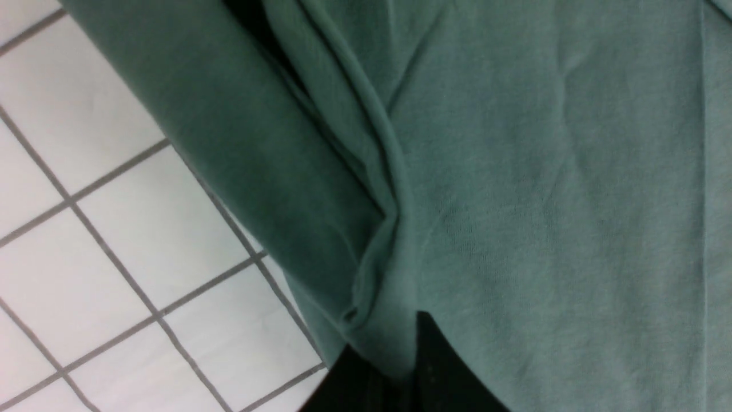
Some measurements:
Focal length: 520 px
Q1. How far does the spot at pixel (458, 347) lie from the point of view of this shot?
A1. 19.4 cm

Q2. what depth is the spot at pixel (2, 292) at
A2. 18.2 cm

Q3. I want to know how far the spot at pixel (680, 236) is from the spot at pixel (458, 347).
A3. 9.2 cm

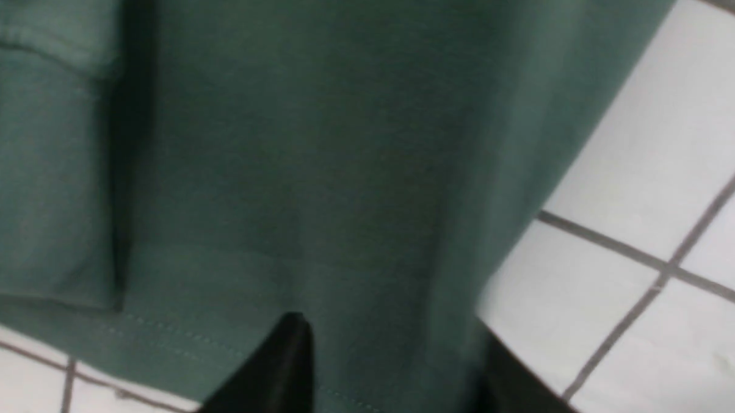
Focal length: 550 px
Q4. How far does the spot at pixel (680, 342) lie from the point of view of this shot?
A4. 14.1 cm

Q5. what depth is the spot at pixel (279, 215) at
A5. 13.3 cm

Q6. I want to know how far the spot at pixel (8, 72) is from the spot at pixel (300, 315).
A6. 7.8 cm

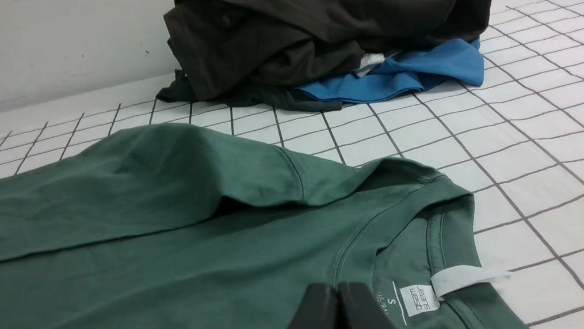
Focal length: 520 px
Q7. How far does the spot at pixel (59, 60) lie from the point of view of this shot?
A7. 74.2 cm

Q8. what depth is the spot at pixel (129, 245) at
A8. 42.9 cm

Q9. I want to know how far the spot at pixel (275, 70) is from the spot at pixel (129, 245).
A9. 24.8 cm

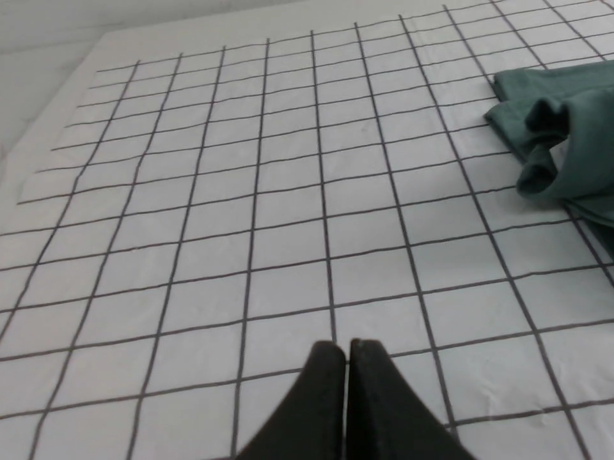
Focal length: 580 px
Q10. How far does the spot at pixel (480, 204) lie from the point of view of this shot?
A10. 36.6 cm

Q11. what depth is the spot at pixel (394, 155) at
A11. 42.2 cm

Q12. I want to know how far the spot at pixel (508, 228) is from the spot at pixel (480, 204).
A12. 2.8 cm

